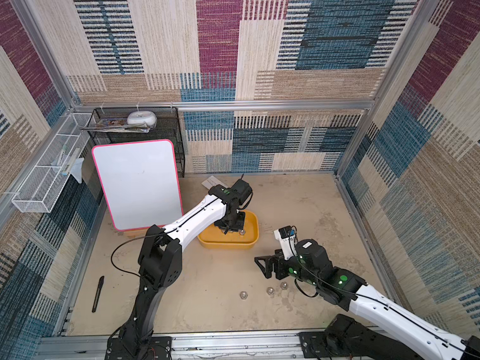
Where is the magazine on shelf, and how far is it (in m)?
(112, 124), 0.934 m
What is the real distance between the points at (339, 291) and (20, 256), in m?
0.86
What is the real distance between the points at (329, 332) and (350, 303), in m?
0.19
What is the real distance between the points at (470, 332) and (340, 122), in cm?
81.4
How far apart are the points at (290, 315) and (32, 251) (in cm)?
85.7
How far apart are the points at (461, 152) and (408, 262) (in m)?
0.40
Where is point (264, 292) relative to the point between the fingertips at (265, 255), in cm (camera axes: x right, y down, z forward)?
1.2, 14.6, 6.6
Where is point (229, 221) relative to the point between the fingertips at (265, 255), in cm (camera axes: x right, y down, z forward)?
-11.8, -11.4, -2.2
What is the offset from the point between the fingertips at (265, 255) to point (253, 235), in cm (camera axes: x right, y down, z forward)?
-0.7, -3.3, 20.8
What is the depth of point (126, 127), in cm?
81.2
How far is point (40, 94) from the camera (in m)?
0.79
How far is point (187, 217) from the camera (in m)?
0.59
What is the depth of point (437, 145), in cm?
71.3
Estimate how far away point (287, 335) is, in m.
0.78
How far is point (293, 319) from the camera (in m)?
0.81
